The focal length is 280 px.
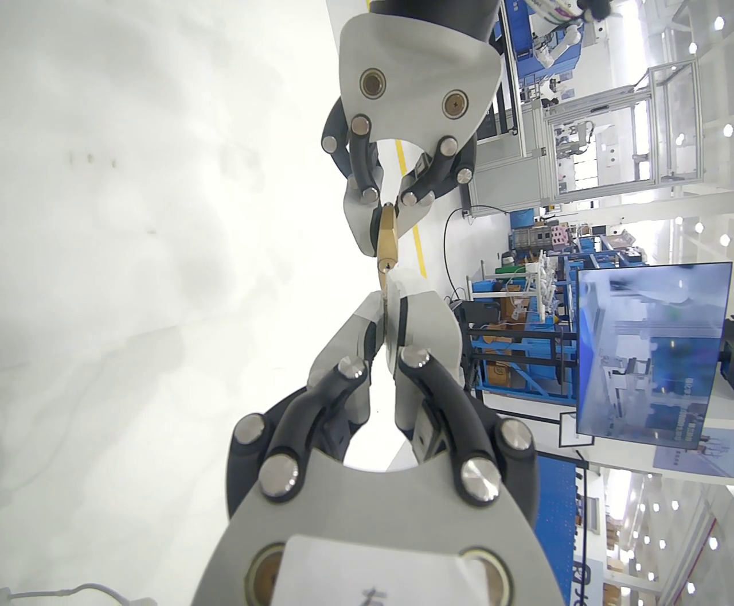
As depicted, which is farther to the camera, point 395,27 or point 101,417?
point 101,417

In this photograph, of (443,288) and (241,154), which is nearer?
(241,154)

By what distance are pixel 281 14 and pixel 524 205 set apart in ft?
9.592

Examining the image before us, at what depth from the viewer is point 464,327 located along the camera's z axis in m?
2.479

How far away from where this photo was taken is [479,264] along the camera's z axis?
373.4 centimetres

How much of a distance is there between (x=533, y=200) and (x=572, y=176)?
1.225ft

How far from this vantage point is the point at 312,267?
42.0cm

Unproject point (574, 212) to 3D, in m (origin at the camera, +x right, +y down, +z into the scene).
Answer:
(3.776, -1.397, 4.915)

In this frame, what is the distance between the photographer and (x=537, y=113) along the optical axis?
235.6 cm

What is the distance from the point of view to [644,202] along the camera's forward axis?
14.008 ft

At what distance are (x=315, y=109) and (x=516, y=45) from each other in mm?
2426

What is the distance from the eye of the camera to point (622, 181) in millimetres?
2297

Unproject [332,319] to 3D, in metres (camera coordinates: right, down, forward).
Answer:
(-0.063, 0.052, 0.453)

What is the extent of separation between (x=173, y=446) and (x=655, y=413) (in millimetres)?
2608

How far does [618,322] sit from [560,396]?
1.259 metres

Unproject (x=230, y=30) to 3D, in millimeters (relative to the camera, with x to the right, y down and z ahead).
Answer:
(-174, -319, 311)

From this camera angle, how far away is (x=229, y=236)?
0.317 meters

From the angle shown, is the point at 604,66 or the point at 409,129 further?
the point at 604,66

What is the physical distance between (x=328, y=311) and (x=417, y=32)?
38.0 centimetres

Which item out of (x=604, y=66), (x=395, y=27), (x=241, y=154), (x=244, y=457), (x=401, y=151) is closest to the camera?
(x=244, y=457)

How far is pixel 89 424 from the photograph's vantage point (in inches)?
8.36

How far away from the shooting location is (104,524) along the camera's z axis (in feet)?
0.697

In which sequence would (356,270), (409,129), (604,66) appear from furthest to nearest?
(604,66)
(356,270)
(409,129)
